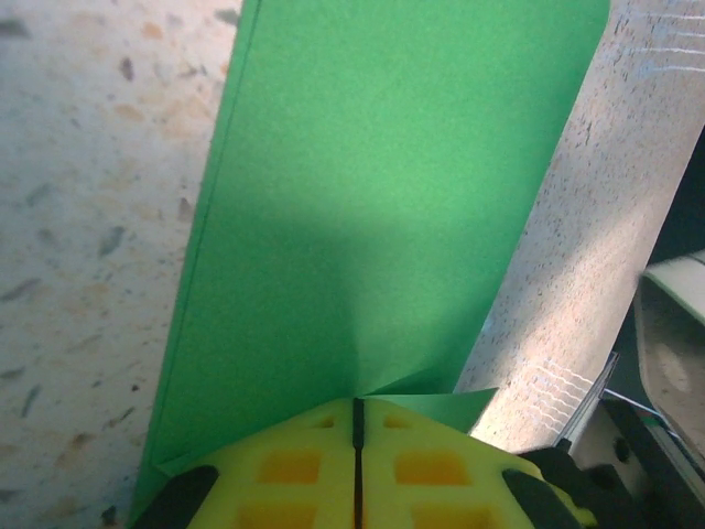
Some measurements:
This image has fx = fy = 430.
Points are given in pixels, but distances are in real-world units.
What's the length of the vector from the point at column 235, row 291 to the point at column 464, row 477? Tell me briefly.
Approximately 43 mm.
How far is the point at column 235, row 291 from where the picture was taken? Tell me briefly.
Roughly 60 mm from the viewpoint.
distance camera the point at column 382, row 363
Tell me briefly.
Around 98 mm.
